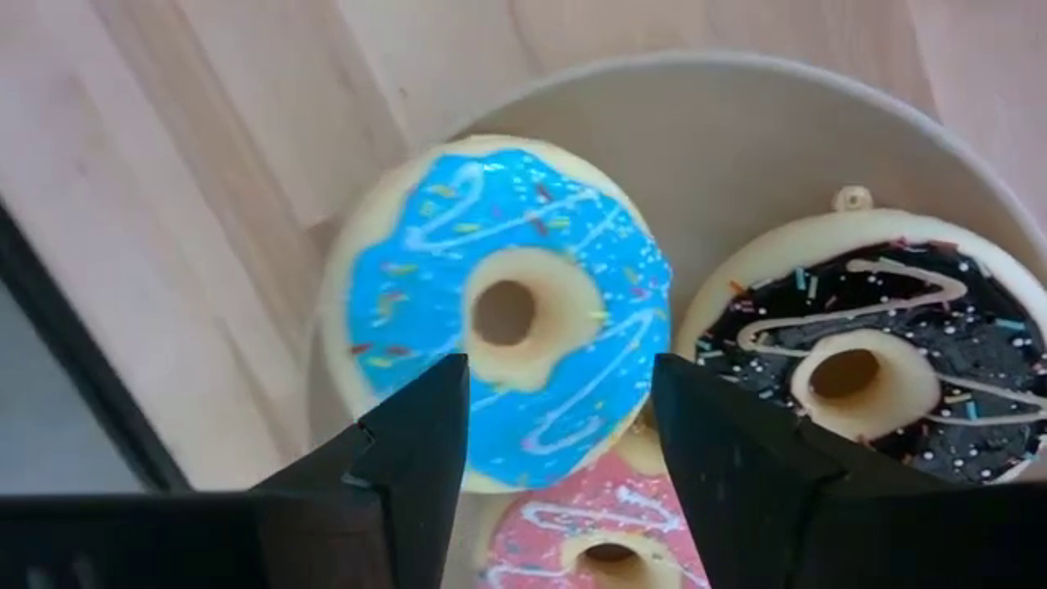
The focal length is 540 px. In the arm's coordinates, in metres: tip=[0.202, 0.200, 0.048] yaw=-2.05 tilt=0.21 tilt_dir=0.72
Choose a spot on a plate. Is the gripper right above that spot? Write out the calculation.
Plate: pixel (853, 115)
Where the gripper would land: (579, 353)
Gap right in the image: about 0.057 m
Gap up in the image: about 0.053 m
Image right, in the arm's axes = (cos(yaw), sin(yaw)) = (cos(-2.05), sin(-2.05)) = (-0.461, -0.887)
Image up, in the arm's axes = (-sin(yaw), cos(yaw)) = (0.887, -0.461)
Move = gap right * image right + gap up * image up = 0.057 * (-0.461, -0.887) + 0.053 * (0.887, -0.461) = (0.021, -0.075) m
New position = tip + move = (0.202, 0.200) + (0.021, -0.075) = (0.223, 0.125) m
Distance to move = sqrt(0.021^2 + (-0.075)^2) = 0.078 m
Lined up (within 0.02 m)? 0.078 >= 0.02, so no
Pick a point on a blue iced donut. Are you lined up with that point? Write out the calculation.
Blue iced donut: pixel (491, 313)
Where the gripper would land: (579, 353)
Gap right in the image: about -0.022 m
Gap up in the image: about 0.006 m
Image right, in the arm's axes = (cos(yaw), sin(yaw)) = (cos(-2.05), sin(-2.05)) = (-0.461, -0.887)
Image up, in the arm's axes = (-sin(yaw), cos(yaw)) = (0.887, -0.461)
Move = gap right * image right + gap up * image up = -0.022 * (-0.461, -0.887) + 0.006 * (0.887, -0.461) = (0.015, 0.017) m
New position = tip + move = (0.202, 0.200) + (0.015, 0.017) = (0.217, 0.217) m
Distance to move = sqrt(0.015^2 + 0.017^2) = 0.023 m
Lined up (within 0.02 m)? 0.023 >= 0.02, so no
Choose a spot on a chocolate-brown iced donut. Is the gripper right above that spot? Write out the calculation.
Chocolate-brown iced donut: pixel (867, 370)
Where the gripper would land: (579, 353)
Gap right in the image: about 0.069 m
Gap up in the image: about -0.007 m
Image right, in the arm's axes = (cos(yaw), sin(yaw)) = (cos(-2.05), sin(-2.05)) = (-0.461, -0.887)
Image up, in the arm's axes = (-sin(yaw), cos(yaw)) = (0.887, -0.461)
Move = gap right * image right + gap up * image up = 0.069 * (-0.461, -0.887) + (-0.007) * (0.887, -0.461) = (-0.038, -0.058) m
New position = tip + move = (0.202, 0.200) + (-0.038, -0.058) = (0.164, 0.142) m
Distance to move = sqrt((-0.038)^2 + (-0.058)^2) = 0.069 m
Lined up (within 0.02 m)? 0.069 >= 0.02, so no
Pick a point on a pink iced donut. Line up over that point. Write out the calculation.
Pink iced donut: pixel (597, 540)
Where the gripper would land: (579, 353)
Gap right in the image: about 0.007 m
Gap up in the image: about -0.058 m
Image right, in the arm's axes = (cos(yaw), sin(yaw)) = (cos(-2.05), sin(-2.05)) = (-0.461, -0.887)
Image up, in the arm's axes = (-sin(yaw), cos(yaw)) = (0.887, -0.461)
Move = gap right * image right + gap up * image up = 0.007 * (-0.461, -0.887) + (-0.058) * (0.887, -0.461) = (-0.055, 0.021) m
New position = tip + move = (0.202, 0.200) + (-0.055, 0.021) = (0.147, 0.221) m
Distance to move = sqrt((-0.055)^2 + 0.021^2) = 0.059 m
Lined up before the move (within 0.02 m)? 0.059 >= 0.02, so no
